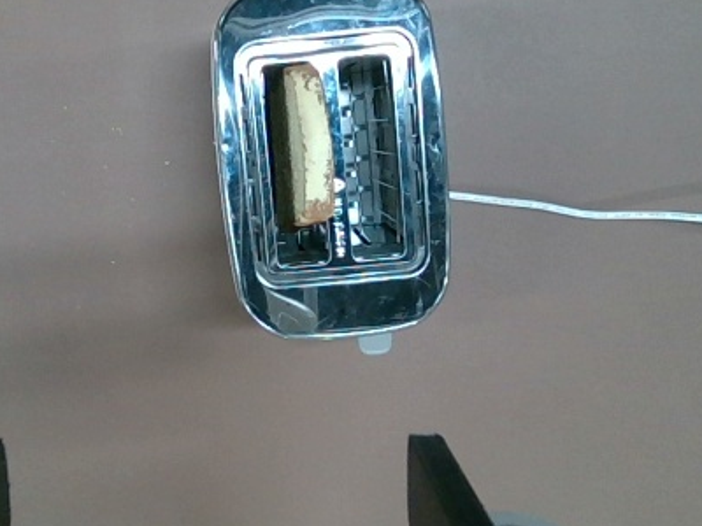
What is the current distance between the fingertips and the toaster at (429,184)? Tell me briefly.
Straight-line range from the fingertips to the toaster at (429,184): 338 millimeters.
